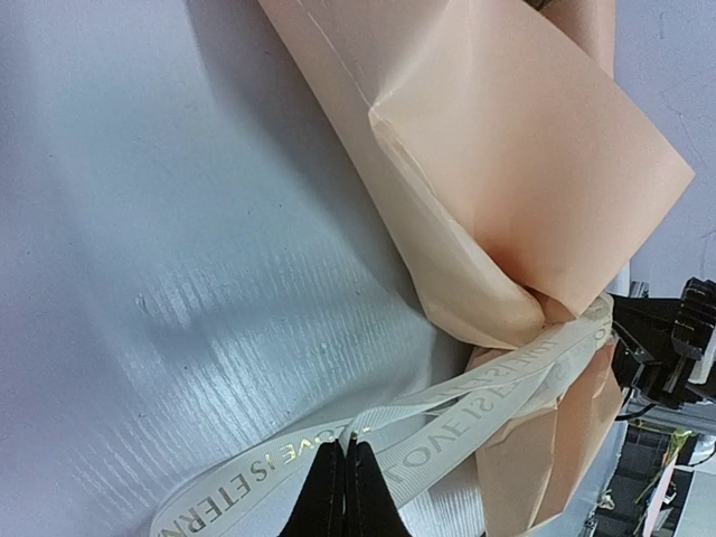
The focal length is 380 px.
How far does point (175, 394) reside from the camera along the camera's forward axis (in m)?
0.123

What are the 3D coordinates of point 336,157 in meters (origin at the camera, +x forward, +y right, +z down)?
(0.160, -0.005, -0.045)

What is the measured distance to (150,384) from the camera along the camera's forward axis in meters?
0.117

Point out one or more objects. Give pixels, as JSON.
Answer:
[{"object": "ribbon strand", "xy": [492, 392]}]

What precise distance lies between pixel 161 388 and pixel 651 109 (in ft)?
2.269

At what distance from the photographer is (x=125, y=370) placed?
0.367 feet

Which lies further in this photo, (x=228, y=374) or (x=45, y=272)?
(x=228, y=374)

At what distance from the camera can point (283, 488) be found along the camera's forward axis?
151mm

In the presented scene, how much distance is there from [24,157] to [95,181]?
27mm

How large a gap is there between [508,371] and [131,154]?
0.155 meters

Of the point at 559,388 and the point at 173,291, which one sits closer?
the point at 173,291

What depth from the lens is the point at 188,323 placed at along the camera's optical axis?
0.126m

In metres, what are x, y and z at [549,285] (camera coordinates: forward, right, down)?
(0.149, 0.087, 0.010)

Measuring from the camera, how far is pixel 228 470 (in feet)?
0.440

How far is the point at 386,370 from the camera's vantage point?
18.7 cm

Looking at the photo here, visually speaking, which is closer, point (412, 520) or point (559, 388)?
point (559, 388)

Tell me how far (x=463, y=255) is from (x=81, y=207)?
13.1 centimetres

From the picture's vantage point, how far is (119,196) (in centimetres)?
10.8
